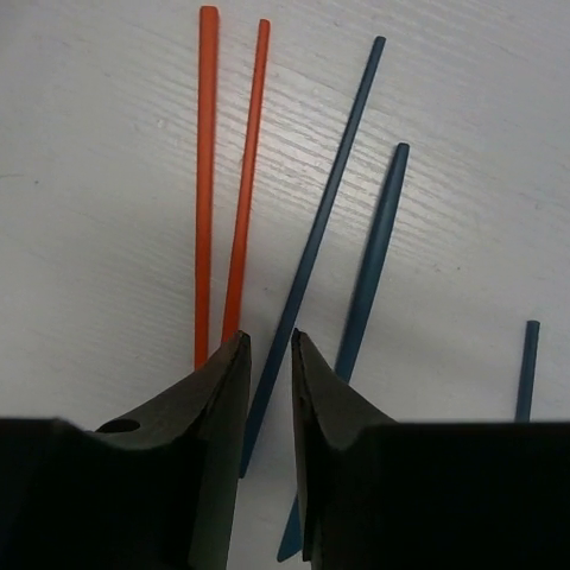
quick check: the orange stick @ x=233, y=305 left or right of the tool tip
=> left
In the direction the gripper is pointing, how far off is the blue-grey stick @ x=267, y=380 in centimetres? Leave out the unit.
=> 1.4
After a 1.4 centimetres push forward along its pointing axis, is the end effector still shy of the orange stick @ x=233, y=305? Write 1 for yes and 0 for no.
=> 1
Quick one: lateral offset from the jaws to the blue-grey stick @ x=267, y=380 in centimetres? Leave out the unit. Count right as positive.
=> -0.3
